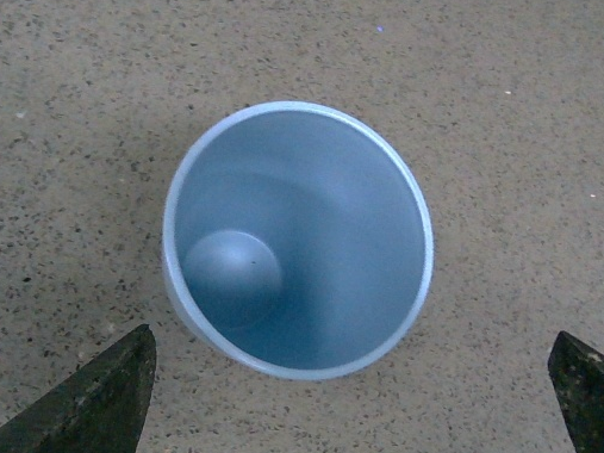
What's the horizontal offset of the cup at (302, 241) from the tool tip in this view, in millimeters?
left by 12 mm
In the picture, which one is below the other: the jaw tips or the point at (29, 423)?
the point at (29, 423)
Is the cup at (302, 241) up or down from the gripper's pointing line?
down
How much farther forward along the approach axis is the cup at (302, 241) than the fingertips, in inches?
around 4 in
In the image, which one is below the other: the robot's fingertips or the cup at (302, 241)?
the robot's fingertips
